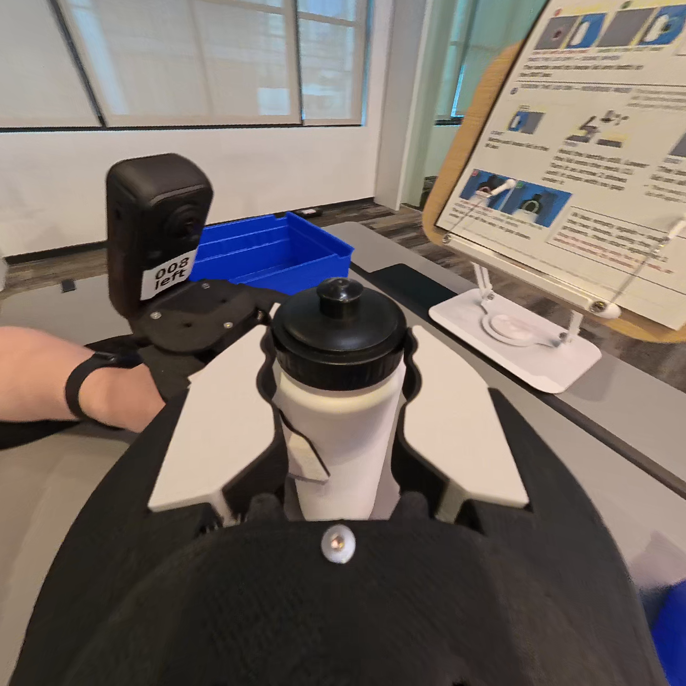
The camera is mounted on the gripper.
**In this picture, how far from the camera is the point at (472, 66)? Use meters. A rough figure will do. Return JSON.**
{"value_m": 3.43}

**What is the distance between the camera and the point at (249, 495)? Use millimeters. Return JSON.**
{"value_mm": 68}

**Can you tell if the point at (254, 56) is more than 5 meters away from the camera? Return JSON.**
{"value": false}

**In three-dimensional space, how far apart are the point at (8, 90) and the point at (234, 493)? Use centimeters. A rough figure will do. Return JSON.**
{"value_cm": 294}

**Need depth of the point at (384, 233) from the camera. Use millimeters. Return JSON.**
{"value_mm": 2784}

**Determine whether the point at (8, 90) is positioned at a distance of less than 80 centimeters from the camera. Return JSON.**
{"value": false}

